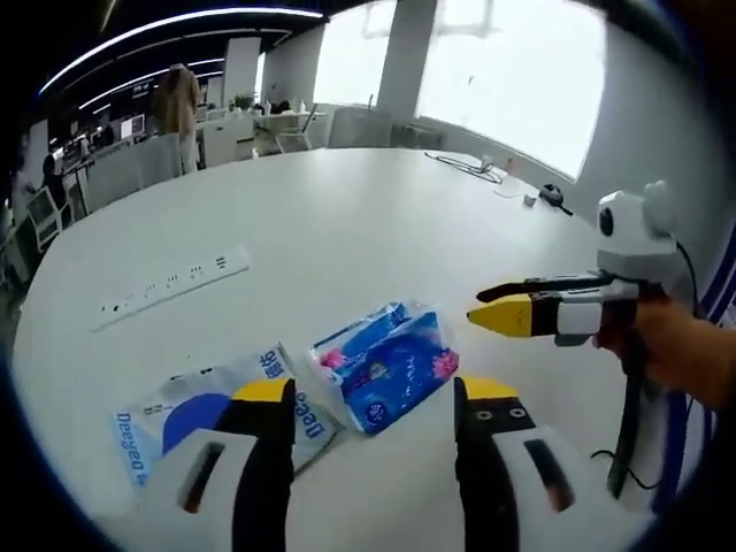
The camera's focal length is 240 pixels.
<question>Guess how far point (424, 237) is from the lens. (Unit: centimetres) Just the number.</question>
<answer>44.6</answer>
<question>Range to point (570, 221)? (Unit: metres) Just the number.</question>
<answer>0.864</answer>
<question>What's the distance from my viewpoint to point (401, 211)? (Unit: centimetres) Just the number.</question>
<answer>51.8</answer>
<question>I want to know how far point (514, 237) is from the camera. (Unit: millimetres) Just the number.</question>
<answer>535</answer>
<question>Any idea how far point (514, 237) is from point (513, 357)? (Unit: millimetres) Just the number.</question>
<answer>382</answer>
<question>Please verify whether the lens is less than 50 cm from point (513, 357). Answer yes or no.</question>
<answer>yes</answer>
